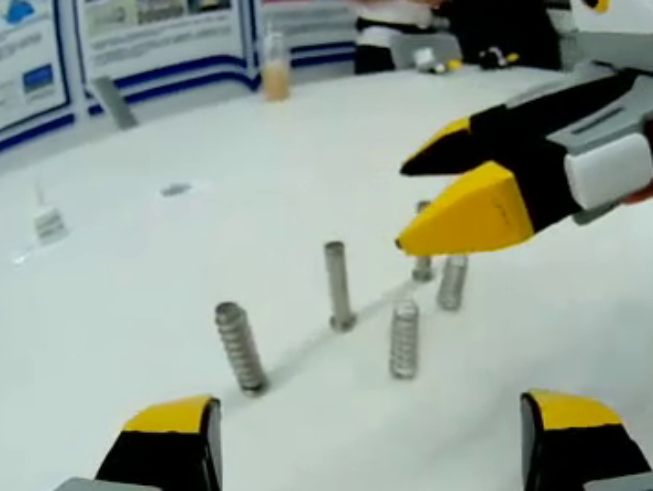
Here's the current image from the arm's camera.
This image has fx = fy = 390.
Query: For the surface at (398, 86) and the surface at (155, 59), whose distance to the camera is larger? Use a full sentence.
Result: Of the surface at (398, 86) and the surface at (155, 59), the camera is farther from the surface at (155, 59).
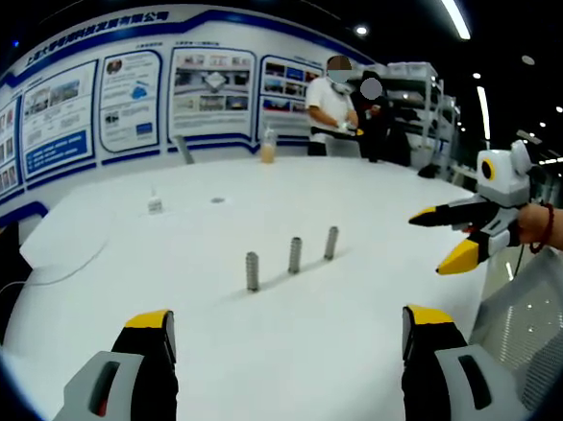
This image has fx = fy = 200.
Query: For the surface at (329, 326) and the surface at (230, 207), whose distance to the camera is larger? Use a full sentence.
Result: Of the surface at (329, 326) and the surface at (230, 207), the camera is farther from the surface at (230, 207).
